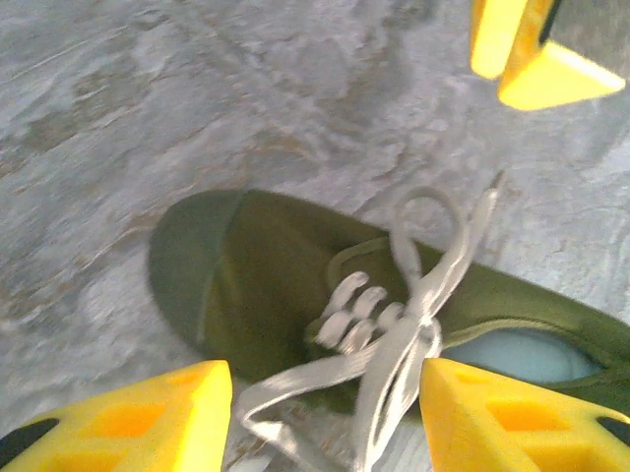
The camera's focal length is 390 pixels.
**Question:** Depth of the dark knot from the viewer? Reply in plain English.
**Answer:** There isn't a dark knot in this view.

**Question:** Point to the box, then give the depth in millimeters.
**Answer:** The camera can't see the box from here.

**Question:** Depth comparison between the spot at pixel x=78, y=56 and the spot at pixel x=418, y=302: which is farther? Reply in plain English.
**Answer:** Comparing how far the spot at pixel x=78, y=56 and the spot at pixel x=418, y=302 are from the camera, the farther is the spot at pixel x=78, y=56.

**Question:** which of the spot at pixel x=169, y=358 and the spot at pixel x=417, y=308 does the camera see from farther away
Reply in plain English.
**Answer:** Comparing how far the spot at pixel x=169, y=358 and the spot at pixel x=417, y=308 are from the camera, the farther is the spot at pixel x=169, y=358.

**Question:** knot visible?
**Answer:** Yes.

